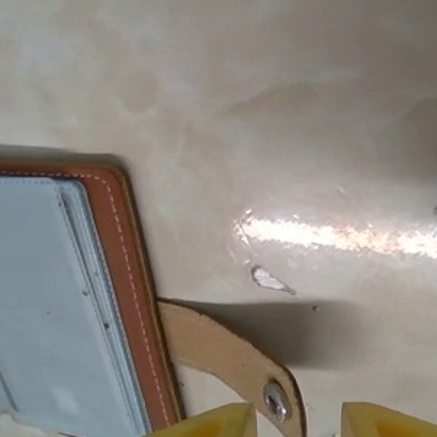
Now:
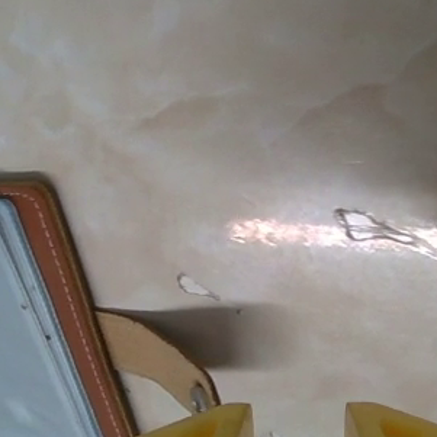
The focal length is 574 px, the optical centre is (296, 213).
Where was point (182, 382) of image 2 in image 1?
[252, 378]
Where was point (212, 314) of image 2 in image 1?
[286, 309]
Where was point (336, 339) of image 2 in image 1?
[418, 340]
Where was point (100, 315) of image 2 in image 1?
[162, 306]
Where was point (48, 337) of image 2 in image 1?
[107, 325]
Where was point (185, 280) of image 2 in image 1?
[259, 273]
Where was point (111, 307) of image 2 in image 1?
[175, 297]
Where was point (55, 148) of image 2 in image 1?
[133, 130]
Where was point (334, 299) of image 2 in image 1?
[422, 299]
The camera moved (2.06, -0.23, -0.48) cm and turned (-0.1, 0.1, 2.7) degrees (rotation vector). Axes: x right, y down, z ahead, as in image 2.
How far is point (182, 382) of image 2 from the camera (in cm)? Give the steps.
Same point in image 1: (252, 378)
Lens distortion: small
Without the rotation = (252, 378) rotated by (0.1, -0.1, -2.7) degrees = (259, 379)
Shift in x = 259 - 182 = 77 px
Pixels from centre = 259 - 296 = -37 px
Depth = (focal length * move right - pixels from centre * move ahead) / shift = (574 * 2.06 - (-37) * (-0.48)) / 77 = (1182.44 - 17.76) / 77 = 1164.68 / 77 = 15.1 cm
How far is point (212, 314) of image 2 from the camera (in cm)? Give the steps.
Same point in image 1: (286, 309)
Lens distortion: small
Without the rotation = (286, 309) rotated by (0.1, -0.1, -2.7) degrees = (290, 308)
Shift in x = 290 - 212 = 78 px
Pixels from centre = 290 - 296 = -6 px
Depth = (focal length * move right - pixels from centre * move ahead) / shift = (574 * 2.06 - (-6) * (-0.48)) / 78 = (1182.44 - 2.88) / 78 = 1179.56 / 78 = 15.1 cm
